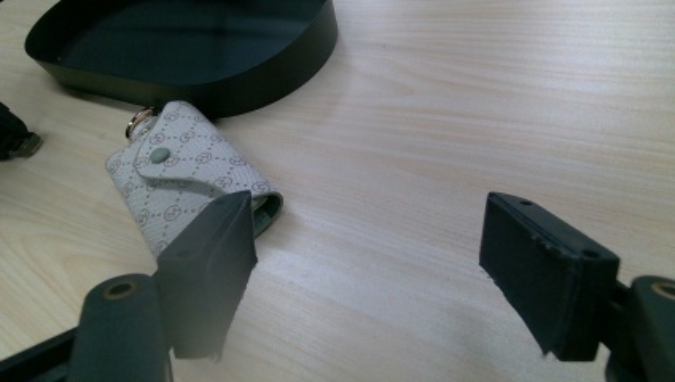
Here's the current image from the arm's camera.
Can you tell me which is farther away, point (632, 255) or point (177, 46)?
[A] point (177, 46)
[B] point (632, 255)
A
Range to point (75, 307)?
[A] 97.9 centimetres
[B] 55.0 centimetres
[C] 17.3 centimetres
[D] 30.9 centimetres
C
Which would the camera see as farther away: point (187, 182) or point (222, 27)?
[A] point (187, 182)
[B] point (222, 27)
B
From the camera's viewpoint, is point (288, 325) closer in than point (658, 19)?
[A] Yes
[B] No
A
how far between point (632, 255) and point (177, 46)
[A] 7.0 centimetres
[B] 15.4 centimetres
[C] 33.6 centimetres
C
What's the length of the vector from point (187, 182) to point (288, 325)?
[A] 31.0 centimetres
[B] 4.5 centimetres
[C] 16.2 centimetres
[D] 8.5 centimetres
D
